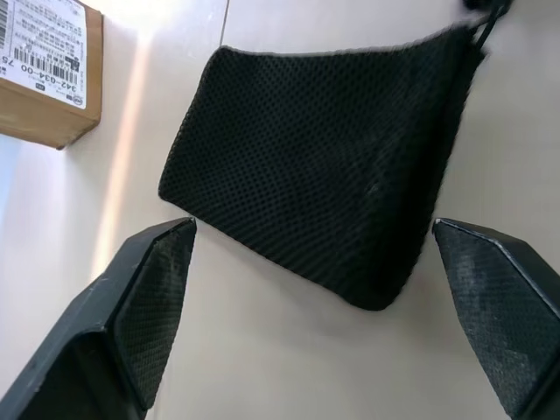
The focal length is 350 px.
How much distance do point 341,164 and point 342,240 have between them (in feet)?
0.095

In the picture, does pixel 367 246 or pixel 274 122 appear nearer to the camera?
pixel 367 246

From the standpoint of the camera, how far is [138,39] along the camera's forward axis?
279 millimetres

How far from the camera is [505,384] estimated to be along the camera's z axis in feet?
0.226

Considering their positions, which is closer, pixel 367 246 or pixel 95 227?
pixel 367 246

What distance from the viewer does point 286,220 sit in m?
0.135

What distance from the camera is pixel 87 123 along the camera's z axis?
11.52 inches

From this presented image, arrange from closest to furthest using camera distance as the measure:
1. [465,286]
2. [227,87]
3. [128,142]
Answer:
1. [465,286]
2. [227,87]
3. [128,142]

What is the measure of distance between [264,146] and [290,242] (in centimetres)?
4.8

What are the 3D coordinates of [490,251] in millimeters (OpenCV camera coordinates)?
(46, 9, 74)

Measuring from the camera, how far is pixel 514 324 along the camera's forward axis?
6.6 cm

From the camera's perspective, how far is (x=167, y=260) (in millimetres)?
78

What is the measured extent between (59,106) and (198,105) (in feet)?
0.533

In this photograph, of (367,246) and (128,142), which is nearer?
(367,246)

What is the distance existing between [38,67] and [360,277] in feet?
0.981

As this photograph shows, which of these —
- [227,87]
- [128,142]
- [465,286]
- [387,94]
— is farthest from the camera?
[128,142]

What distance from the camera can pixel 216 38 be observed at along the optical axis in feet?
0.701

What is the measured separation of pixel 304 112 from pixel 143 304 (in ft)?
0.344

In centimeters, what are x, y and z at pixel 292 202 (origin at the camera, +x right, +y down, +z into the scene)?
(0.5, -0.3, 13.6)

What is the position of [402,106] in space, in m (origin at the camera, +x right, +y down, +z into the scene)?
(0.040, -0.034, 0.112)

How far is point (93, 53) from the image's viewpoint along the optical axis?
309 mm

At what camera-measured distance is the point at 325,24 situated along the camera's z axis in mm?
163

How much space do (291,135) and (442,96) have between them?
0.200ft
